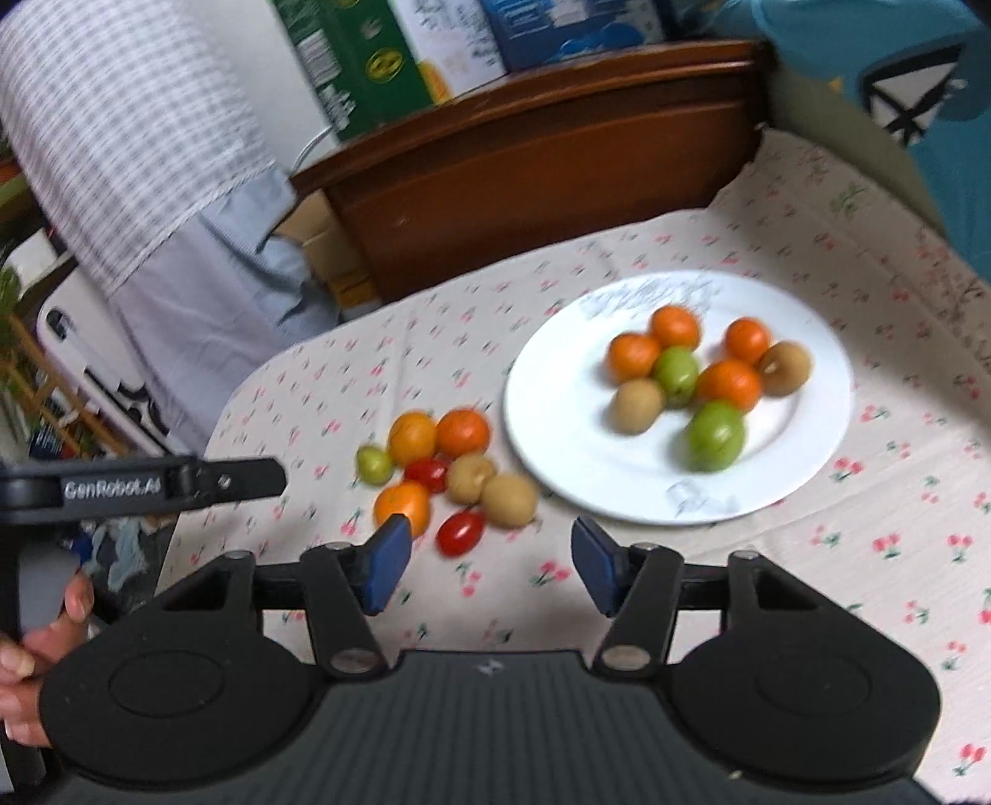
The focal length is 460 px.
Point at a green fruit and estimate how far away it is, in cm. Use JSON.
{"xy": [717, 431], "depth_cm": 19.1}
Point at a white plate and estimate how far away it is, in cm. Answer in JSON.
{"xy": [558, 392], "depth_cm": 27.8}
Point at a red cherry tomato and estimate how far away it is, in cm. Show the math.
Position in the image: (459, 535)
Opposite edges: (439, 551), (482, 515)
Apparent size = √((482 − 439)² + (551 − 515)²) = 56 px
Actual size ≈ 2.8 cm
Depth = focal length × actual size ÷ apparent size = 460 × 2.8 ÷ 56 = 23.0 cm
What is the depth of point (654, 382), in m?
0.24
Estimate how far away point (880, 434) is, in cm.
17.7
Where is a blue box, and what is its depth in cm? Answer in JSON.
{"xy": [534, 31], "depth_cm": 46.8}
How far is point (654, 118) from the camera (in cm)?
33.9
